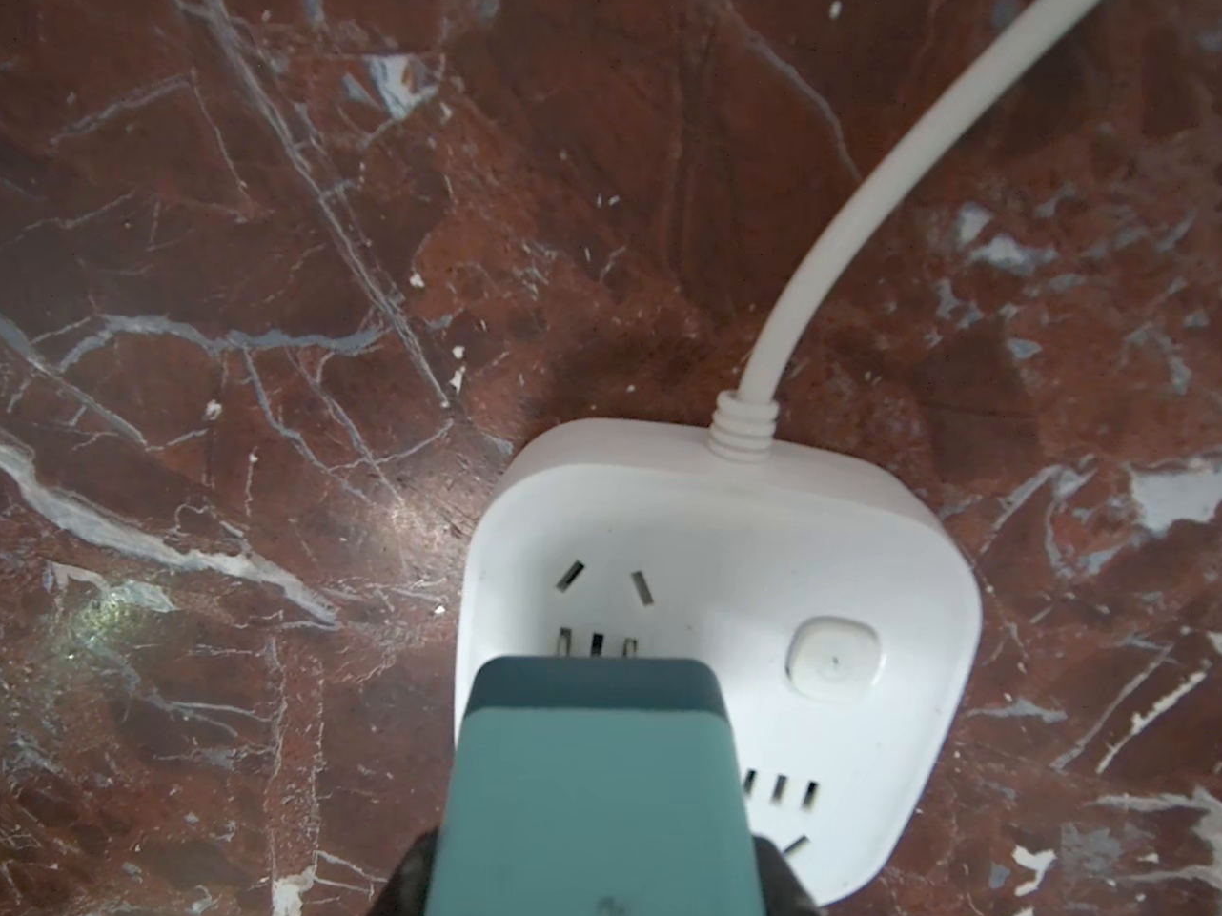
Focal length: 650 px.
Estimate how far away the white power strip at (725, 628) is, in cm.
12.4
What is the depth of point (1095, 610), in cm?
14.4
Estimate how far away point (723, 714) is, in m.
0.094
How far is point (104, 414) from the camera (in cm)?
15.3
